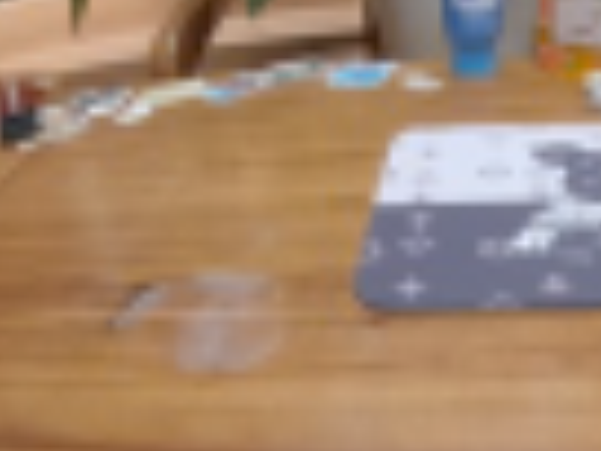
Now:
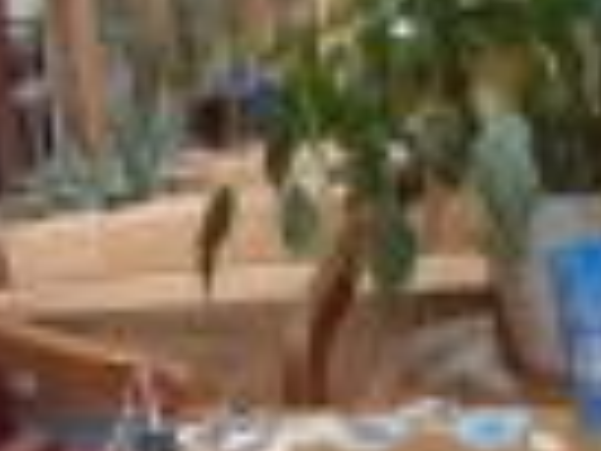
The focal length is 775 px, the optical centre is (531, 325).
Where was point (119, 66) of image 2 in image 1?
out of view
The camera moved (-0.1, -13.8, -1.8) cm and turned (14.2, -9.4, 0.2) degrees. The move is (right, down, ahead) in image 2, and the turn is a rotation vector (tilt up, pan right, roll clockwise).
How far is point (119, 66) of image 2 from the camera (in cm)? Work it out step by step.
Same point in image 1: out of view, so can't triangulate
Depth by eye ≈ 523.1 cm
